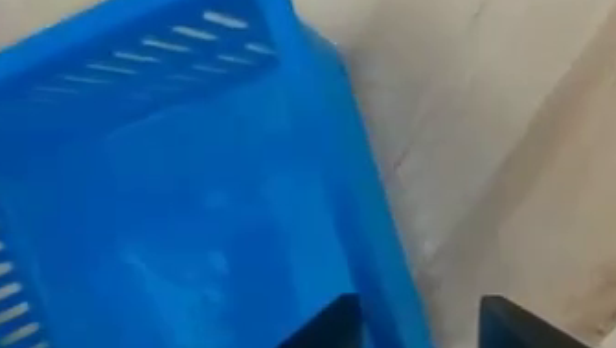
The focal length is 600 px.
Which of the two, the surface at [383, 100] or the surface at [46, 170], is further from the camera? Answer in a sentence.
Out of the surface at [383, 100] and the surface at [46, 170], the one further from the camera is the surface at [46, 170].
Tell me the distance from the viewpoint to the surface at [197, 299]. Answer in m. Answer in a sentence.
The distance from the camera to the surface at [197, 299] is 0.177 m.
how far between the surface at [591, 256] and the surface at [94, 109]
Answer in m. Answer in a sentence.
The Euclidean distance from the surface at [591, 256] to the surface at [94, 109] measures 0.121 m.
0.08 m — is the surface at [591, 256] closer than that to the camera? (Y/N)
N
